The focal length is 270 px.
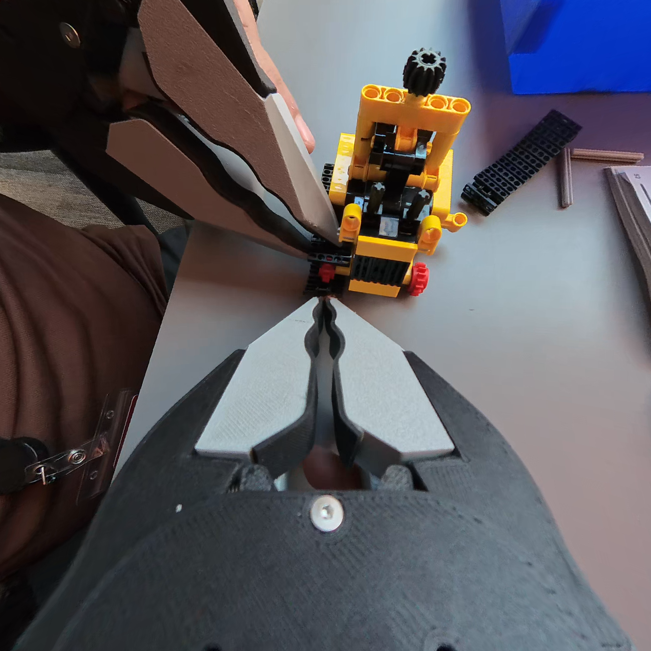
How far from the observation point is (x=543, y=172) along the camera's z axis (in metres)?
0.168

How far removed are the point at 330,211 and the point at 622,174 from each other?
0.177 metres

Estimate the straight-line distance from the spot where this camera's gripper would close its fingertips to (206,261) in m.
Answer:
0.077

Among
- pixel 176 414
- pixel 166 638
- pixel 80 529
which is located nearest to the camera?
pixel 166 638

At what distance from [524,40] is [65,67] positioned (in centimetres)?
21.9

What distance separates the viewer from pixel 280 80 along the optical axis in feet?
0.375

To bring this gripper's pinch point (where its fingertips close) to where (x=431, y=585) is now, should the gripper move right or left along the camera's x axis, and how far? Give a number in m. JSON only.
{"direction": "right", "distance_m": 0.017}

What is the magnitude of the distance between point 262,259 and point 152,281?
216 millimetres

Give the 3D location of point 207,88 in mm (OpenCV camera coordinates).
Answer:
(-41, -82, 95)

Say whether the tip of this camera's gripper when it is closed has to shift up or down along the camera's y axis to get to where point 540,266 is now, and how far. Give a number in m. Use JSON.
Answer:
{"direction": "up", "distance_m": 0.019}

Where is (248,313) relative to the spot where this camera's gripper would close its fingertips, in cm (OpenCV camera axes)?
(-4.4, 0.7, 0.4)

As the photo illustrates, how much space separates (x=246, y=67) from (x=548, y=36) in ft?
0.571

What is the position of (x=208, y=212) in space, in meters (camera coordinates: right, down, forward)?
(-0.055, -0.053, 0.129)

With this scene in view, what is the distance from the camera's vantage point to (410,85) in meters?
0.091

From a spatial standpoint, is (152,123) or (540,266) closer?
(152,123)

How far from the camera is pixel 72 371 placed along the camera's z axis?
0.667ft

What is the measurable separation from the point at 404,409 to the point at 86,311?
26.7 centimetres

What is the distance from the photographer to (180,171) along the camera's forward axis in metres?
0.117

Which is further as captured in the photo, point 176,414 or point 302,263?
point 302,263

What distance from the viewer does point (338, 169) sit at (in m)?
0.129

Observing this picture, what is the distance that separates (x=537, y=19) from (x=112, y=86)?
0.207 meters

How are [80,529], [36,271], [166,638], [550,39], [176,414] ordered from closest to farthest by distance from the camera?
[166,638]
[176,414]
[550,39]
[36,271]
[80,529]

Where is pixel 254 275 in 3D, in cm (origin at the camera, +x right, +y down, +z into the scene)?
(-4.2, -3.0, 16.2)

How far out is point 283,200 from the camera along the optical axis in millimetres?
118

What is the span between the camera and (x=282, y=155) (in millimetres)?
106

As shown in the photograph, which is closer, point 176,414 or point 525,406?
point 176,414

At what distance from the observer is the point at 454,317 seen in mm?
150
